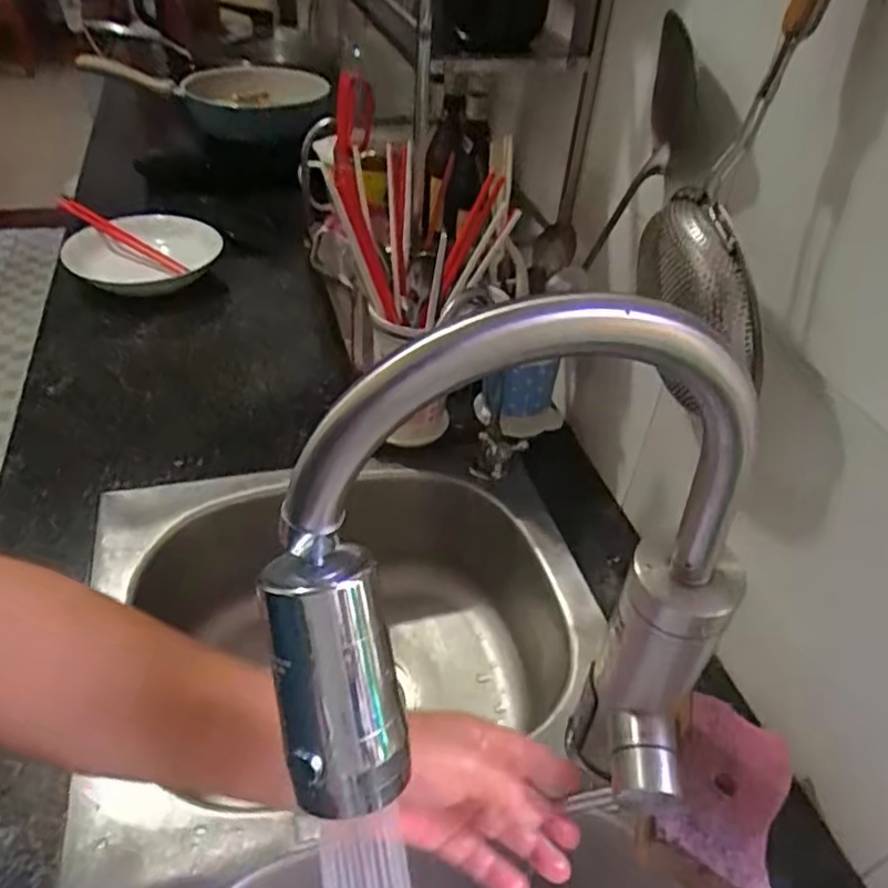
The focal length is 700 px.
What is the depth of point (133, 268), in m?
0.989
